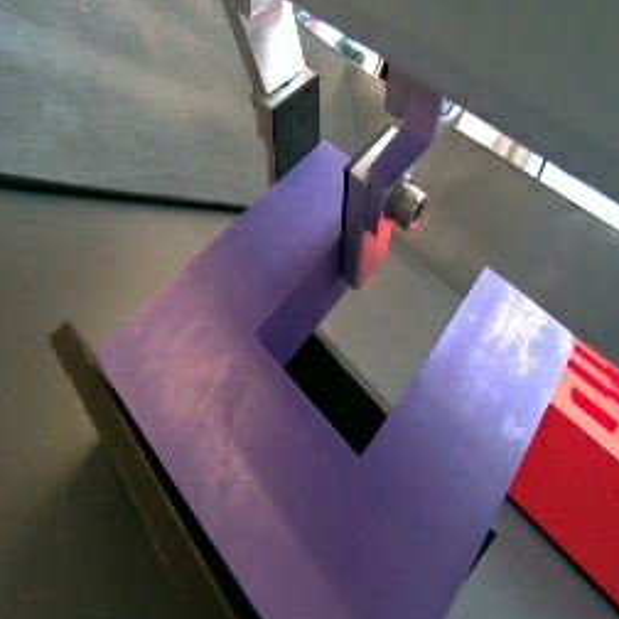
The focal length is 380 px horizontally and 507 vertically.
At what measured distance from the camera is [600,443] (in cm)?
20.4

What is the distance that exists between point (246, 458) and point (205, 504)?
0.016 metres

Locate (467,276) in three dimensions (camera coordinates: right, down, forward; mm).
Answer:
(213, -33, 516)

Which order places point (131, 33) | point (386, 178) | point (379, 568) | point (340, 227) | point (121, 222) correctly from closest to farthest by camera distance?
point (379, 568)
point (386, 178)
point (340, 227)
point (121, 222)
point (131, 33)

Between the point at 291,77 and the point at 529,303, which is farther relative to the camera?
the point at 291,77

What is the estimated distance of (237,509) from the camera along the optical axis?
118mm

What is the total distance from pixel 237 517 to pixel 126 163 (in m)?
0.229

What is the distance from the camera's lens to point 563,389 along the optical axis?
0.806 ft

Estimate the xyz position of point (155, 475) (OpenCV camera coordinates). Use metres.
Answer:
(-0.052, 0.042, 0.129)

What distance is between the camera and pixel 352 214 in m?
0.157

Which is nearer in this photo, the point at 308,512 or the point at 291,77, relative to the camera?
the point at 308,512

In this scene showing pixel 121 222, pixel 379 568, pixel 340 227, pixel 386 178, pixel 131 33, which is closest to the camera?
pixel 379 568

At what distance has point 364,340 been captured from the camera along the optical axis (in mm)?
298

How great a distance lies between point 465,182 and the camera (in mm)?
527

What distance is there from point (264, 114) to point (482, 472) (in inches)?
5.52

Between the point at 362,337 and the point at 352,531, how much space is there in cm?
19.0

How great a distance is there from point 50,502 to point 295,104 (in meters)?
0.150

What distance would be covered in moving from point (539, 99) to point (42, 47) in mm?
286

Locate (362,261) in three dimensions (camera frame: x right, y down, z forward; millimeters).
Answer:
(24, -16, 173)

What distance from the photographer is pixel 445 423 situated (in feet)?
0.429

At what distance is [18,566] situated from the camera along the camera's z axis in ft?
0.331

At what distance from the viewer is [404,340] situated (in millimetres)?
334

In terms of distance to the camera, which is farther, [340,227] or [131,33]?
[131,33]
